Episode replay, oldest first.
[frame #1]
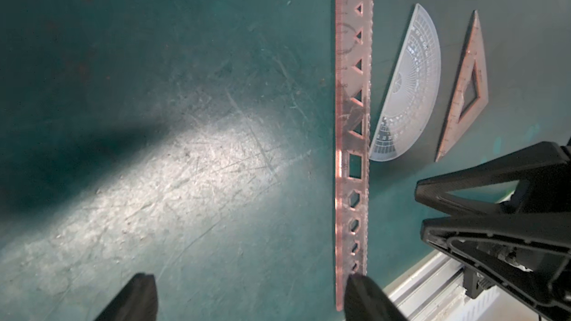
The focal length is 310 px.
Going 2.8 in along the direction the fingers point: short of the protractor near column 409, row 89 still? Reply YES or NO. YES
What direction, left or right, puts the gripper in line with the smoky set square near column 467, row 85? right
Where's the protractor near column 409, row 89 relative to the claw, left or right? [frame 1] right
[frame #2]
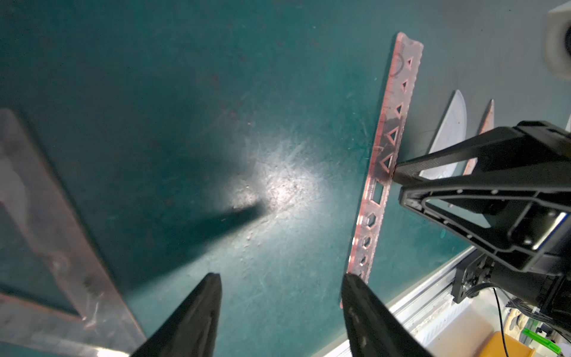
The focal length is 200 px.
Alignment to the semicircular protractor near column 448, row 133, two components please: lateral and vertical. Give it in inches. right by 6.3 in, up by 1.3 in
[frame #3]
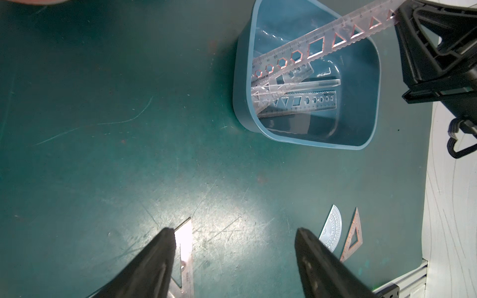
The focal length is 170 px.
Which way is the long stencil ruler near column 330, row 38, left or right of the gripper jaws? right
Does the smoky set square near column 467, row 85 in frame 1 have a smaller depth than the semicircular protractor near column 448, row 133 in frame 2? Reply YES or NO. NO
